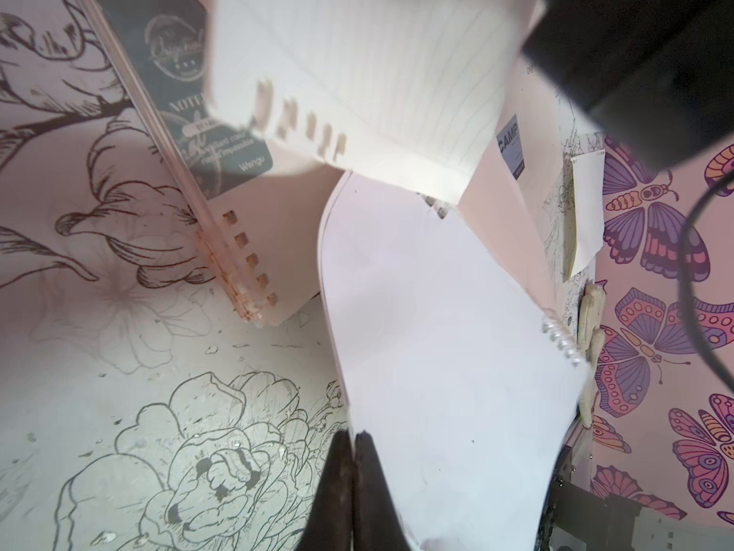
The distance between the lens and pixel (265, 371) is 154 mm.
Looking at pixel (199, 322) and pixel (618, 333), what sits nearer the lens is pixel (199, 322).
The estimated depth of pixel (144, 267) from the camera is 116 mm.
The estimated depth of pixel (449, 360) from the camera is 178 mm.
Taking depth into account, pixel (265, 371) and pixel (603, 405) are 821 mm apart.
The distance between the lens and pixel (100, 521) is 113 mm.
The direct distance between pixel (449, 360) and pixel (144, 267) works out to 151 mm.
